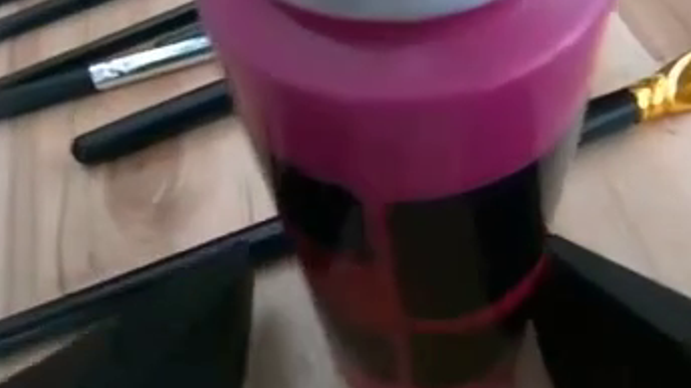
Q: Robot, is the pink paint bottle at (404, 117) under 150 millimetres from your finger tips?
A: yes
